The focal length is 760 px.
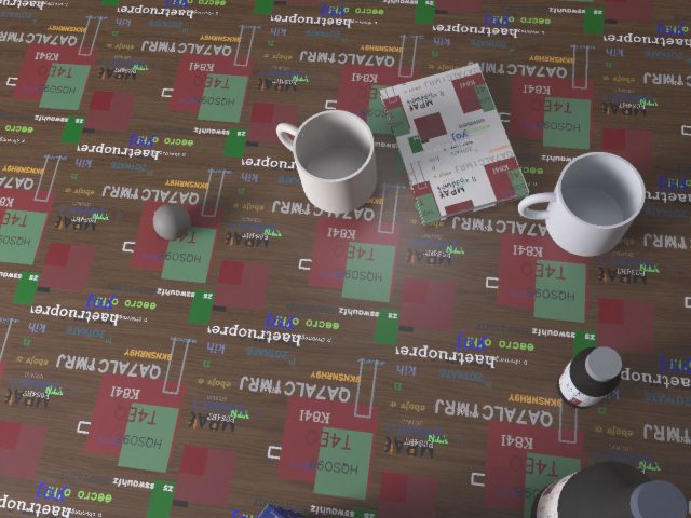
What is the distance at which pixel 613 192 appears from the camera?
85.9 cm

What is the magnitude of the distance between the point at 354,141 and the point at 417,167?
3.18 inches

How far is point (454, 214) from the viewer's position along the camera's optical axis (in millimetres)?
878

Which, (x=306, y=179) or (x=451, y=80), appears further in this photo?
(x=451, y=80)

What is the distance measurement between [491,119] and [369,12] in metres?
0.229

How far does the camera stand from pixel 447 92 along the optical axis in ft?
3.035

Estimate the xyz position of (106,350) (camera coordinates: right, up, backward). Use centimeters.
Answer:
(-27.1, -10.3, -85.9)

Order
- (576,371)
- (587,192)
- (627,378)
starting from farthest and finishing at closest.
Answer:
(587,192) > (627,378) > (576,371)

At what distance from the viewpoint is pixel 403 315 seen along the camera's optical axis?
844 millimetres

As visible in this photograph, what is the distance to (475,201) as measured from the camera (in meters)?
0.871

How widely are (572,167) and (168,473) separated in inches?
21.38

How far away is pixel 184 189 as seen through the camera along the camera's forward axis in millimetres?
923

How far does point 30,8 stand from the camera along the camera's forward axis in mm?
1042

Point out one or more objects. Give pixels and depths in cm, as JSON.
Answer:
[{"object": "bottle", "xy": [590, 377], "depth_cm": 70.7}, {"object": "mug", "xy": [334, 158], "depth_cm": 91.6}, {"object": "ball", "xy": [172, 221], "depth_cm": 86.4}, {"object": "book", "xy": [452, 144], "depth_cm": 90.0}]

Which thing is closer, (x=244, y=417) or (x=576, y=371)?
(x=576, y=371)

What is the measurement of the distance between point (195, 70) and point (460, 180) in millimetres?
376

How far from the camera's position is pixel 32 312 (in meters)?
0.882

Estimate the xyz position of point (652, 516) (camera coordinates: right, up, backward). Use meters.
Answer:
(0.192, -0.161, -0.473)
